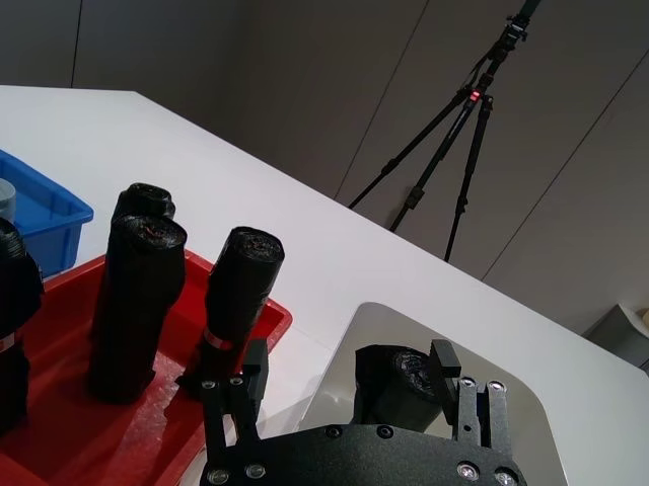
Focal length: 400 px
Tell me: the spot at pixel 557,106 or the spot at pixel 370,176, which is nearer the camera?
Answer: the spot at pixel 557,106
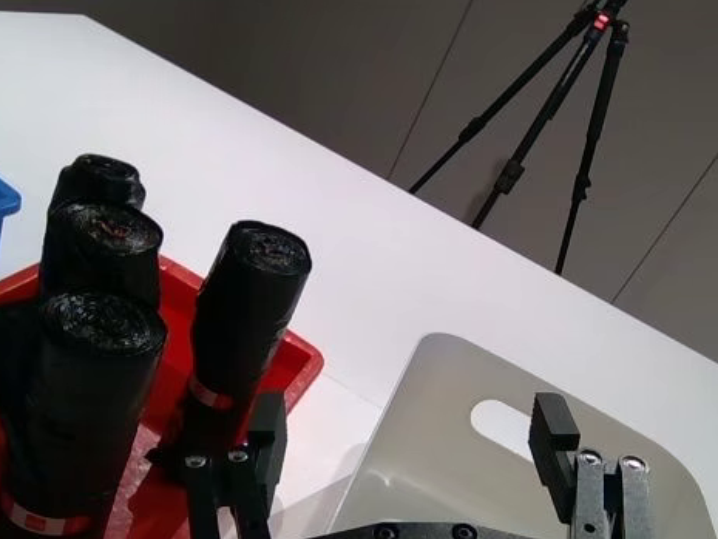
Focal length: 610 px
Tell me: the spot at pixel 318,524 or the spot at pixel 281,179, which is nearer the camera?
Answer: the spot at pixel 318,524
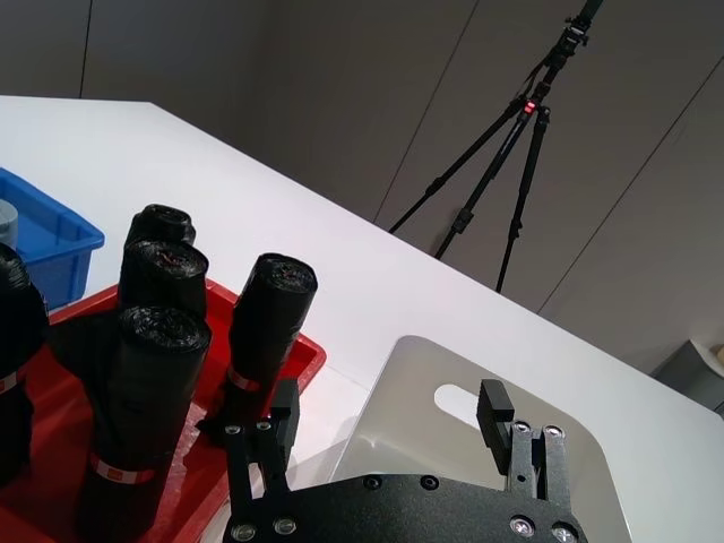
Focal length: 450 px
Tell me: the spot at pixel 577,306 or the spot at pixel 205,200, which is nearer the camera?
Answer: the spot at pixel 205,200
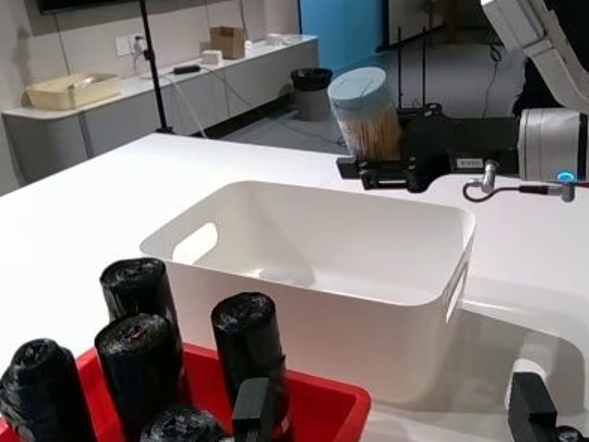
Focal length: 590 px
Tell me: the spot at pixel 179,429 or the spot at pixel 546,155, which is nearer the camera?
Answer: the spot at pixel 179,429
